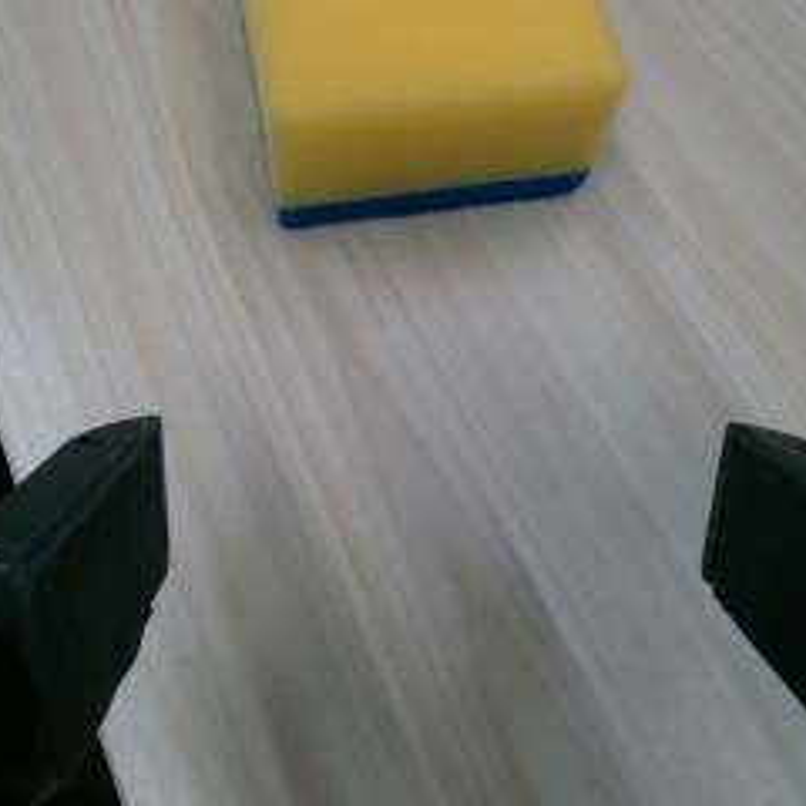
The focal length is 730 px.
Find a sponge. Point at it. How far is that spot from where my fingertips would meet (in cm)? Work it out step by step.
Where the fingertips would meet: at (422, 445), depth ≈ 11.2 cm
Sponge: at (438, 102), depth ≈ 13.2 cm
Forward = object depth - fingertip depth = 13.2 - 11.2 = 2.0 cm
Right of the fingertips ≈ 0.5 cm
Down from the fingertips ≈ -6.1 cm
Straight-line distance = √(forward² + right² + down²) = √(2.0² + 0.5² + (-6.1)²) = 6.4 cm
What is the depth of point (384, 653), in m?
0.13
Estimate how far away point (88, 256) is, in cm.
15.5
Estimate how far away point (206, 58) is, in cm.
17.6
